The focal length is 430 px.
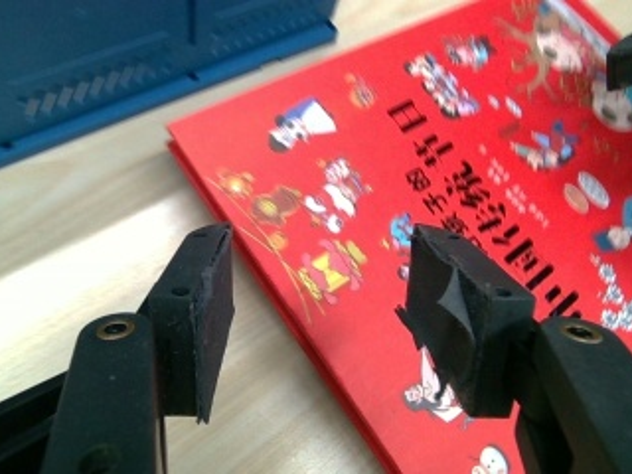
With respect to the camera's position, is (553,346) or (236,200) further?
(236,200)

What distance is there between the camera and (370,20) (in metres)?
0.245

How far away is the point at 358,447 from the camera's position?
15.1cm

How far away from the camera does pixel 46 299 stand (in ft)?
0.474

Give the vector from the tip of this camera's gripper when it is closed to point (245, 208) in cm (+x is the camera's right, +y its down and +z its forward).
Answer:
(-2.6, -1.7, 3.4)

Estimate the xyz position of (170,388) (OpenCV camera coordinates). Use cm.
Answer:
(-2.6, 2.7, 7.4)

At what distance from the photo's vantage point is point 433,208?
16.9 centimetres

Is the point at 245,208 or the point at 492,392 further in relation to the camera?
the point at 245,208

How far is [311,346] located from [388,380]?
2.6 centimetres

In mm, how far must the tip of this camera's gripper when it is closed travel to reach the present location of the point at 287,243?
35

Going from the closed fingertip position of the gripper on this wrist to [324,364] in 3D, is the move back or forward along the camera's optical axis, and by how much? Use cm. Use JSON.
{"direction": "forward", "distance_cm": 2.3}

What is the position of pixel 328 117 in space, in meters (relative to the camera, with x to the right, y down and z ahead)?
(0.005, -0.048, 0.172)

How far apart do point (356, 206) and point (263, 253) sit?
40 millimetres

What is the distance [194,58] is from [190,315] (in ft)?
0.494

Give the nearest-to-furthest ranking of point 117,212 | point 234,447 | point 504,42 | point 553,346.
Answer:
point 553,346 < point 234,447 < point 117,212 < point 504,42

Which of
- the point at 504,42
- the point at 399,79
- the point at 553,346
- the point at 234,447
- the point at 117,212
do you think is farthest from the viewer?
the point at 504,42

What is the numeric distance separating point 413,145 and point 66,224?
140mm

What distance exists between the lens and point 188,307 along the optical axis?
0.071m

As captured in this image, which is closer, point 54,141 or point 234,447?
point 234,447

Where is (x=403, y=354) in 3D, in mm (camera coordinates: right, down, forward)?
(28, 38, 142)

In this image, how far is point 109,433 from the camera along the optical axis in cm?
4.8

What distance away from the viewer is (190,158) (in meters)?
0.150

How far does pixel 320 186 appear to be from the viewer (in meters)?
0.159

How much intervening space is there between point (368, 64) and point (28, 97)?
13.6 cm

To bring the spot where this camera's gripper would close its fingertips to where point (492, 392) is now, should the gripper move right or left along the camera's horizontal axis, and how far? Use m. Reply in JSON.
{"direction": "right", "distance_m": 0.030}

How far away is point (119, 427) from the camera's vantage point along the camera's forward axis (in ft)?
0.159
